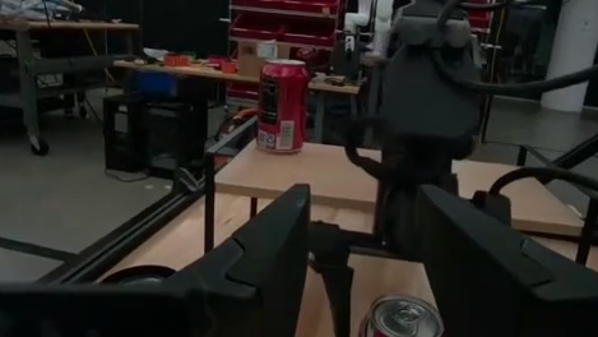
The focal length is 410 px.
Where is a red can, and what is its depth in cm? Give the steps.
Position in the image: (284, 78)
Edges: (281, 151), (284, 60)
Span in the image = √((284 − 281)² + (151 − 60)²) = 91 px
Actual span ≈ 12.0 cm
Depth = focal length × actual span ÷ span in the image = 410 × 12.0 ÷ 91 = 54.1 cm
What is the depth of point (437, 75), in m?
0.25
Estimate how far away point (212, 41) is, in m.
4.50
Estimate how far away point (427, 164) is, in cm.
30.5
